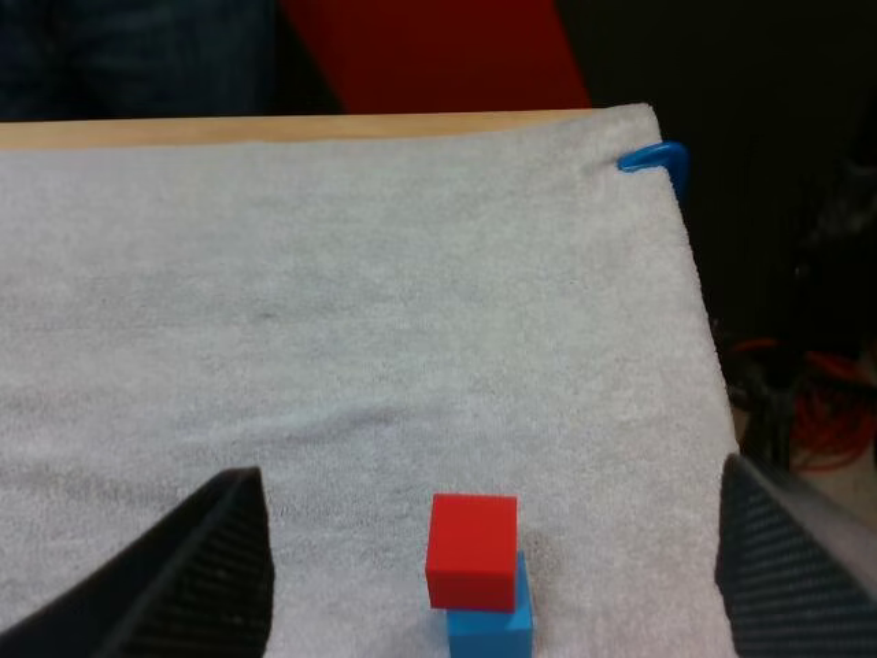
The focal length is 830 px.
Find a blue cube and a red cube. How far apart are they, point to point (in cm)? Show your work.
Blue cube: at (476, 634), depth ≈ 36.6 cm
Red cube: at (473, 528), depth ≈ 35.7 cm
Difference across the image ≈ 4.8 cm
Depth difference = 36.6 − 35.7 = 0.9 cm
Distance = √(difference across the image² + depth difference²) = √(4.8² + 0.9²) = 4.9 cm
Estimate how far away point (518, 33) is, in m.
0.922
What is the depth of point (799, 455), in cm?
131.0
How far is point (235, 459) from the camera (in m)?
0.474
